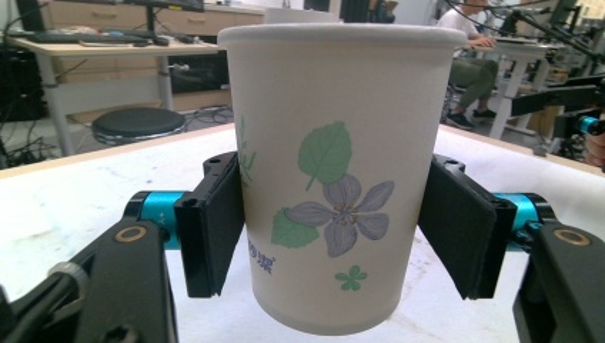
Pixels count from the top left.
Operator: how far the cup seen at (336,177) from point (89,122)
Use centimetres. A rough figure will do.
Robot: They're about 261 centimetres apart.
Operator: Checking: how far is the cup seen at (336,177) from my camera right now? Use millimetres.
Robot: Depth: 76 millimetres.
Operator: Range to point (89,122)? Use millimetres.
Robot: It's roughly 2168 millimetres from the lens.
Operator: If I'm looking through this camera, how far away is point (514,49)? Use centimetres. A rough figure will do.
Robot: About 136 centimetres.
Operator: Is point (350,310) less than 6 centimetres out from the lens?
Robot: No
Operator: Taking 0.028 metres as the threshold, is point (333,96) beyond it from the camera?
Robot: Yes
